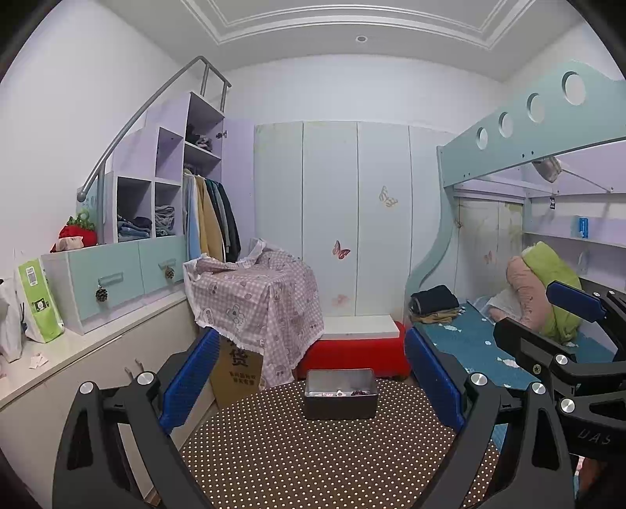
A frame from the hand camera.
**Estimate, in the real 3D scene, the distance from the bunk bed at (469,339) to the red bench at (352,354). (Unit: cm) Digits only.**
75.1

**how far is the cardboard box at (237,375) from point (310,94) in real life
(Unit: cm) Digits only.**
202.3

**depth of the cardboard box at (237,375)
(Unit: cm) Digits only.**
115.5

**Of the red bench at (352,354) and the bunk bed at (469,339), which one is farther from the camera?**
red bench

